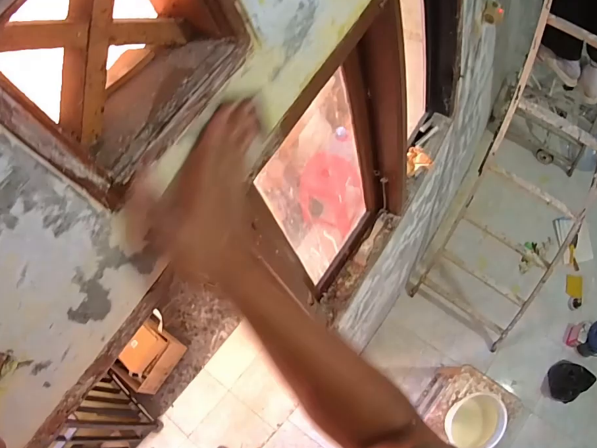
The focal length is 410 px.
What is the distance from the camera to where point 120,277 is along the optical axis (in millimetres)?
349

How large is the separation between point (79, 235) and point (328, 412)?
0.272m

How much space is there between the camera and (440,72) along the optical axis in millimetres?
1245

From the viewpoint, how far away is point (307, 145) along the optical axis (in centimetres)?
263.5

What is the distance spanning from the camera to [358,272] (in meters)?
1.238

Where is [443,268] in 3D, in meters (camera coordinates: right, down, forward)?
(0.939, 0.283, 2.460)

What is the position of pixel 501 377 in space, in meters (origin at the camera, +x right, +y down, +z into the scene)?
(1.306, 0.924, 2.157)

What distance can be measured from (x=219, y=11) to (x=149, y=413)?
9.215ft

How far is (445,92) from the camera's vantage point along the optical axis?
130.0 cm

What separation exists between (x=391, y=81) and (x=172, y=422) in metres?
2.547

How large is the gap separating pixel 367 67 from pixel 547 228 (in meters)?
2.327

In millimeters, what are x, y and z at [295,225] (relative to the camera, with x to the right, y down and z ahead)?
(-6, 4, 839)

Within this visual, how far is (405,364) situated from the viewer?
2.094 m

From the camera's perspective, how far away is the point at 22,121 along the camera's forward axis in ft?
0.675

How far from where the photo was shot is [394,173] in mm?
1085

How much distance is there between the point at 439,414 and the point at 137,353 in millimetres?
1885

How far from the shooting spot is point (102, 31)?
0.262 m
